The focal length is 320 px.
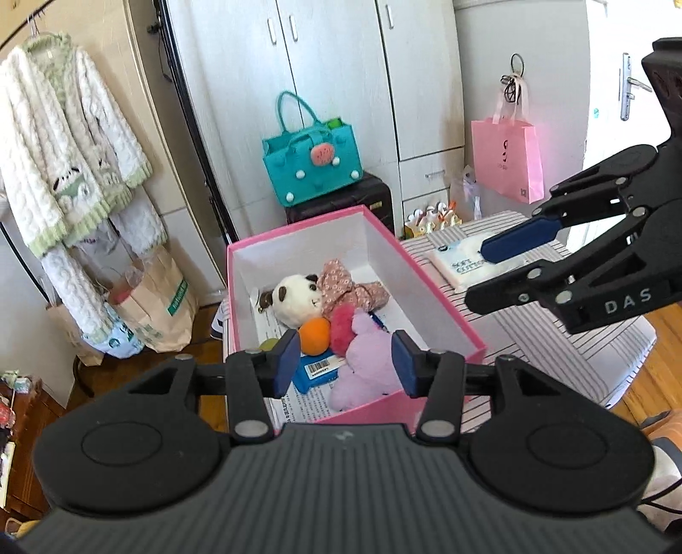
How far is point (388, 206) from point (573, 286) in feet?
3.288

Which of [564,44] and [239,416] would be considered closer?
[239,416]

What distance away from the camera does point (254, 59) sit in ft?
2.800

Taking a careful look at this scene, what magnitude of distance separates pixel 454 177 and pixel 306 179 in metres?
0.733

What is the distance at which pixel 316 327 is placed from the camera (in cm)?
35.7

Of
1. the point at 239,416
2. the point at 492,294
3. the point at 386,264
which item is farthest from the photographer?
the point at 386,264

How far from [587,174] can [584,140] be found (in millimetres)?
771

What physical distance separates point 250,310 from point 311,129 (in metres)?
0.557

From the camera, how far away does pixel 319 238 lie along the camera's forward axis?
45.2cm

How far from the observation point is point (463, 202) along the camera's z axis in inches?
52.08

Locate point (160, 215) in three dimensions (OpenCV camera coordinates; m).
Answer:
(-0.741, -0.194, 1.134)

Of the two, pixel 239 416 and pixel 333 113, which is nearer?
pixel 239 416

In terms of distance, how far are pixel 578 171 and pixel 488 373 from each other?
0.946 meters

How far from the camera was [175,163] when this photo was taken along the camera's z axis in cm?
106.9

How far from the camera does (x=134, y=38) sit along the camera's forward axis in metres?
0.729

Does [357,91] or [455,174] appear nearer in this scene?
[357,91]

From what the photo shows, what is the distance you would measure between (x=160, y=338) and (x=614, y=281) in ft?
4.021

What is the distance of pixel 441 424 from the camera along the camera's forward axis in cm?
6.1

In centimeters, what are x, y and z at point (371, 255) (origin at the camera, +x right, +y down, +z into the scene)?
(4.2, -1.1, 48.3)

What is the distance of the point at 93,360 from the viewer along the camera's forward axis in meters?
1.026

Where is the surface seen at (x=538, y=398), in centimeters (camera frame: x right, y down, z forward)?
(4.9, 3.4, 6.4)

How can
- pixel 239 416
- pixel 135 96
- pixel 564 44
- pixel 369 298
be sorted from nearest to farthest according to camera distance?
pixel 239 416 → pixel 369 298 → pixel 564 44 → pixel 135 96

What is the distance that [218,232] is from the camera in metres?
1.403
